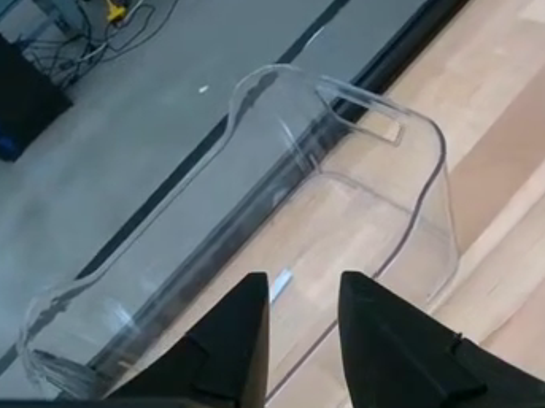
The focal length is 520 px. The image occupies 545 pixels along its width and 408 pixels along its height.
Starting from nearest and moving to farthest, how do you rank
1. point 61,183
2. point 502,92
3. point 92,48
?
point 502,92 < point 61,183 < point 92,48

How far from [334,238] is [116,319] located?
0.610 feet

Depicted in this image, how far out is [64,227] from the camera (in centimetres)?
205.6

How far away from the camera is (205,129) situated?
1.996 metres

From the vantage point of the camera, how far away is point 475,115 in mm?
390

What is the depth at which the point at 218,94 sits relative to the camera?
2.082 metres

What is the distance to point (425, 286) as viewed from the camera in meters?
0.332

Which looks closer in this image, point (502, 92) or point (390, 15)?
point (502, 92)

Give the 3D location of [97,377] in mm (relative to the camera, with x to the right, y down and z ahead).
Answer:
(-138, 137, 398)

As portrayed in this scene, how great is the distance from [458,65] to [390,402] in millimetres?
397

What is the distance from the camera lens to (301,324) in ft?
1.172

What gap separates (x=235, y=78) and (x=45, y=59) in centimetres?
143.2

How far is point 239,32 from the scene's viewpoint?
2.280 m

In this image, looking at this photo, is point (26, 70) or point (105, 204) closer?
point (105, 204)

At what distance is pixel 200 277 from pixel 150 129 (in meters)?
1.863

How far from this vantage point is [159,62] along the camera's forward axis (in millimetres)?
2469

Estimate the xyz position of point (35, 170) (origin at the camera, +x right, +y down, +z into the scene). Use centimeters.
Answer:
(-114.0, -16.0, 243.7)

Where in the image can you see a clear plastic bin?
(274, 196)
